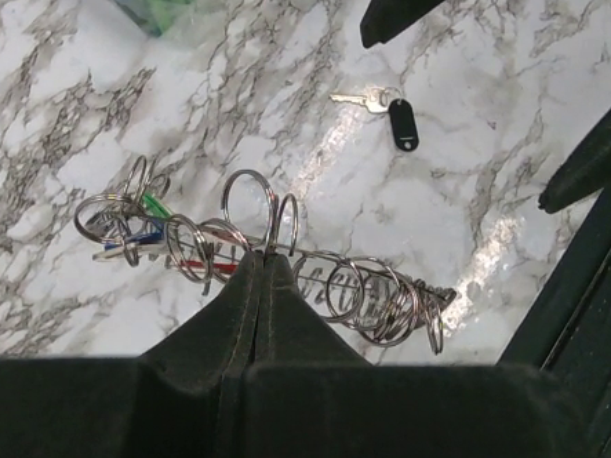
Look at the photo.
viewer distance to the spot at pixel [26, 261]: 0.427 m
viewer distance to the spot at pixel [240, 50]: 0.474 m
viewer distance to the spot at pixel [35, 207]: 0.435 m
